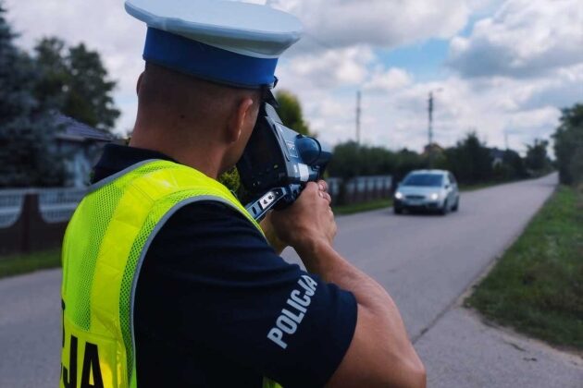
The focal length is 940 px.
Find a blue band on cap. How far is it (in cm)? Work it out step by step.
Position in the image: (207, 60)
Edge pixels: (145, 44), (274, 78)
Size in pixels = √((274 − 145)² + (78 − 44)²) = 133 px
Physical size ≈ 20.2 cm
Depth = focal length × physical size ÷ size in pixels = 940 × 20.2 ÷ 133 = 142.8 cm
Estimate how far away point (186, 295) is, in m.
1.406
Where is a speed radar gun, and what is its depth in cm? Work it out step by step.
Position in the image: (278, 163)
Edge pixels: (261, 219), (270, 91)
Size in pixels = √((270 − 261)² + (219 − 91)²) = 128 px
Physical size ≈ 20.3 cm
Depth = focal length × physical size ÷ size in pixels = 940 × 20.3 ÷ 128 = 149.1 cm
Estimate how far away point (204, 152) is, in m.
1.455
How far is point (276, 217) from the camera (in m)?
1.499
